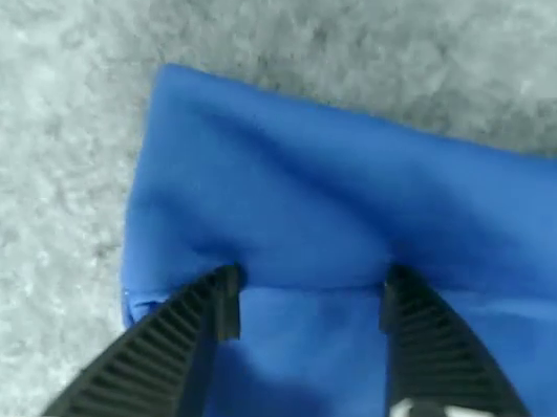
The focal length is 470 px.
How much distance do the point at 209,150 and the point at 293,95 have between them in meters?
0.03

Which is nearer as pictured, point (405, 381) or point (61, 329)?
point (405, 381)

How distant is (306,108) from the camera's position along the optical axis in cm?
11.2

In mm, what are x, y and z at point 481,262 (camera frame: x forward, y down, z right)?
(121, 13, 51)

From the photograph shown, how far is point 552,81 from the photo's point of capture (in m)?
0.12

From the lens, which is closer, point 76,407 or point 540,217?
point 76,407

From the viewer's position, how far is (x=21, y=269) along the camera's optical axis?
130 millimetres

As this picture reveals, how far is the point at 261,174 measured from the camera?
116 millimetres

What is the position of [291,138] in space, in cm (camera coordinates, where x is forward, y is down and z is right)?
(11.1, -1.6, 0.3)

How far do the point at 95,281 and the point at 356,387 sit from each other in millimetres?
76

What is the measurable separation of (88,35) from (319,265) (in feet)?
0.27

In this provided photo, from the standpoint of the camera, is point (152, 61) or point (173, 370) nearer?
point (173, 370)

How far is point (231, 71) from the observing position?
0.385 feet

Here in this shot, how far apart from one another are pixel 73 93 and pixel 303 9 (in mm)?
61

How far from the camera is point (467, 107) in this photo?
0.12 metres

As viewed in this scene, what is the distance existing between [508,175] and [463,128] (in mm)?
16

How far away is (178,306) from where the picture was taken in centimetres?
11.1

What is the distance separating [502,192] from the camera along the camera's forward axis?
112mm

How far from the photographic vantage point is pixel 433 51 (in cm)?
11.6

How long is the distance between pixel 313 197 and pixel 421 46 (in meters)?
0.04

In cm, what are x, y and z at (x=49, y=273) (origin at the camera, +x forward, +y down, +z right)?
(13.0, 1.8, -6.3)
